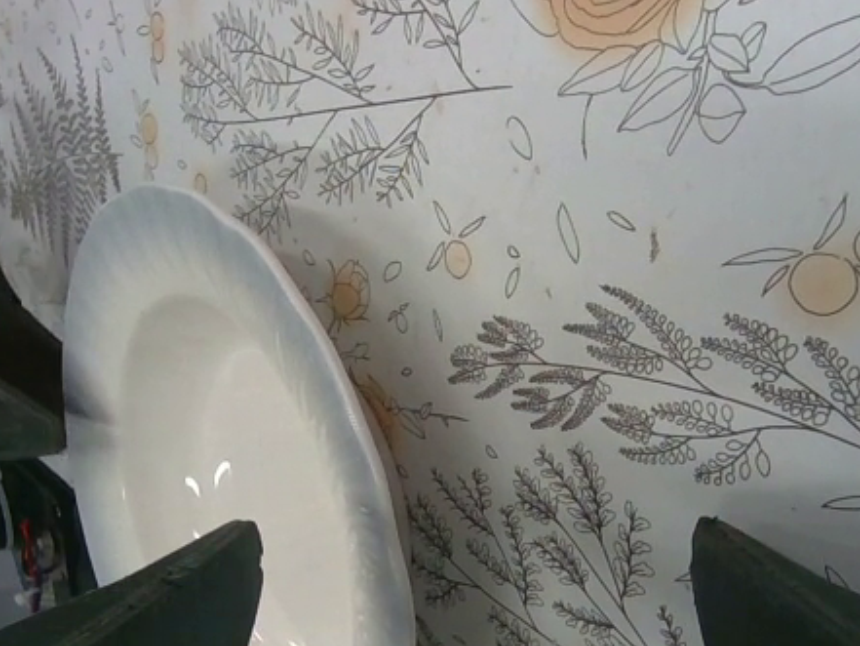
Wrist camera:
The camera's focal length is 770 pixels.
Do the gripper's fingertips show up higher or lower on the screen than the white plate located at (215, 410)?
lower
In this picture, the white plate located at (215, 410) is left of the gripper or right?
left
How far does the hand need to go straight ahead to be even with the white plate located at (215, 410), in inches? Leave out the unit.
4.1
